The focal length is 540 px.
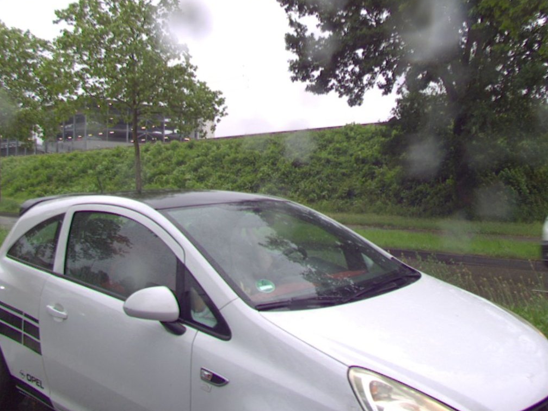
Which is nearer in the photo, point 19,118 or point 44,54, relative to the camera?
point 19,118

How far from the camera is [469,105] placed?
69.2ft

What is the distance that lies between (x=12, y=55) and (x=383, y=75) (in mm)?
23399

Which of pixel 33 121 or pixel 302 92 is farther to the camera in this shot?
pixel 33 121

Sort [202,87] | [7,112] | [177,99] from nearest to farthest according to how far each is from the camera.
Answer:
[177,99] < [202,87] < [7,112]

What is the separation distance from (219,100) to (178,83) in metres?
2.59

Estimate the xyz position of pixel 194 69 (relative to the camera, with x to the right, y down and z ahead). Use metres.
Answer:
(-3.15, -5.22, 21.22)

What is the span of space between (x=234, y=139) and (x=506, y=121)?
30.2 meters

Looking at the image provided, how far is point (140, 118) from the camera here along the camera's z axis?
26.4 metres

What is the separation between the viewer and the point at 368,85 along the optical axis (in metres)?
24.1

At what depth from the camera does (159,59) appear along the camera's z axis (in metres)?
24.6

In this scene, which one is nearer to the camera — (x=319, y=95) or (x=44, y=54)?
(x=319, y=95)

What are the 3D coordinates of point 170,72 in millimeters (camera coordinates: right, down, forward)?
(-4092, -5104, 21207)

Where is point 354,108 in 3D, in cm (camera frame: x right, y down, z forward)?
(355, -417, 2364)

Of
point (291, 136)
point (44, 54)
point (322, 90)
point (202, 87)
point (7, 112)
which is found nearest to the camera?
point (202, 87)

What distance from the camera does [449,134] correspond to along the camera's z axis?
20077mm

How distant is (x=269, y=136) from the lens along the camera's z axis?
139 ft

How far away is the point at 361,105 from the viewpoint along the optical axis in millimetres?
23662

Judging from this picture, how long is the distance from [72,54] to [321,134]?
21.4 metres

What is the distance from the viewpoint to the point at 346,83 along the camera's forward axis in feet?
86.0

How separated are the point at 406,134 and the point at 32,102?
73.0 feet

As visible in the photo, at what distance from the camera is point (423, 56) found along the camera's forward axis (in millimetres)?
19742

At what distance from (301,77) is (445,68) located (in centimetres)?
704
